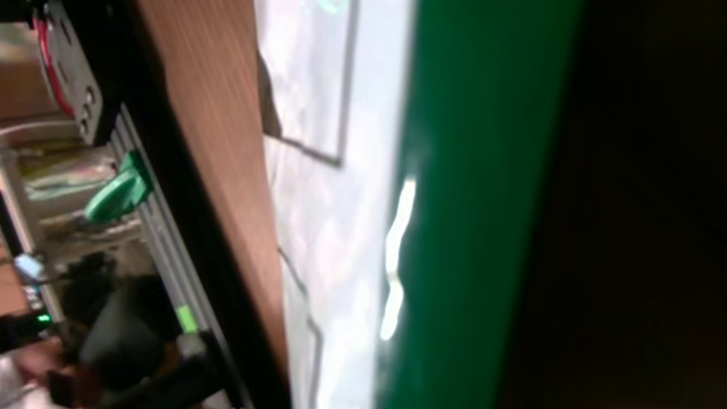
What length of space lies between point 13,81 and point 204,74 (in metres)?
1.216

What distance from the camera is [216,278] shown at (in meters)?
0.220

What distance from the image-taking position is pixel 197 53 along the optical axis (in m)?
0.182

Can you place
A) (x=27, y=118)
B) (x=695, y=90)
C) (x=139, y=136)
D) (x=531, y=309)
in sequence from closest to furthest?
(x=695, y=90)
(x=531, y=309)
(x=139, y=136)
(x=27, y=118)

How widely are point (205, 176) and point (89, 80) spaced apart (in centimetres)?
7.6

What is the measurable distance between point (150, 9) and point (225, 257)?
126 mm

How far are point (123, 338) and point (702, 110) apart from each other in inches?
41.27

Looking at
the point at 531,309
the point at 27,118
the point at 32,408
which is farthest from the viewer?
the point at 27,118

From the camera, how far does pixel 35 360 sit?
1.018 m

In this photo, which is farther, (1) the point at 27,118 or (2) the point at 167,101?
(1) the point at 27,118

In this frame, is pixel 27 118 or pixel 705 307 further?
pixel 27 118

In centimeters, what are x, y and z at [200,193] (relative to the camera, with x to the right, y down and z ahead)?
(-8.5, -0.5, 22.4)

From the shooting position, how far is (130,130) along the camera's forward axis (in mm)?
223

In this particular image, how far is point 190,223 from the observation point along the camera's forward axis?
0.220 meters

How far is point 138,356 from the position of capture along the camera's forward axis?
918mm

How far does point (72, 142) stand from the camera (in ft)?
3.793

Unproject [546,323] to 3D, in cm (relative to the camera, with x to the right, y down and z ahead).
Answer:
(4.2, 2.8, 9.9)

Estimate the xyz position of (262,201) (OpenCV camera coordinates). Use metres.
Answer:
(-0.042, -0.001, 0.179)

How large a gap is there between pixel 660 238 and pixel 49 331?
4.454ft

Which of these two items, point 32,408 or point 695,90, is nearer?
point 695,90

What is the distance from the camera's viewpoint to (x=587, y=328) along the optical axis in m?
0.092

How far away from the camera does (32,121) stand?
108.3 cm
